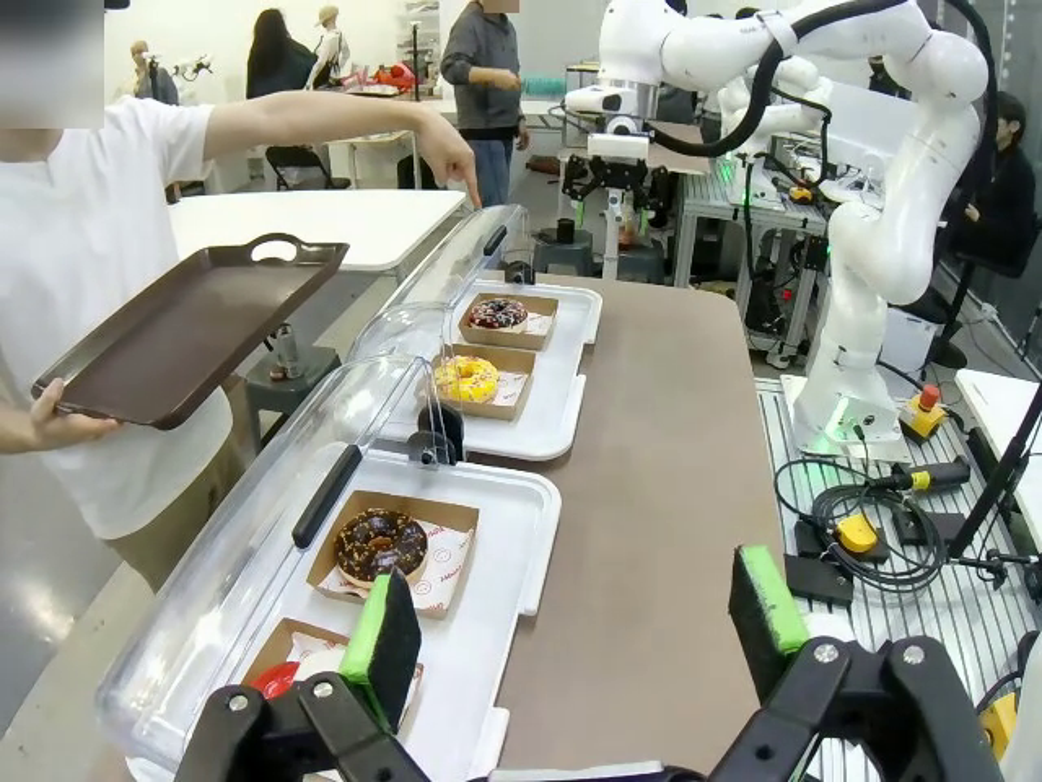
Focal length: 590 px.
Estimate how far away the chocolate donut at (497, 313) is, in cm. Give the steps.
Physical span ≈ 9.3 cm
Edge pixels: (471, 313), (528, 313)
Apparent span = 528 - 471 = 57 px
Depth = focal length * physical span / apparent span = 590 * 9.3 / 57 = 96.3 cm
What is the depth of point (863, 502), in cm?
82.1
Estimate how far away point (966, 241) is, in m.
2.044
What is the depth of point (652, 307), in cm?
104.0
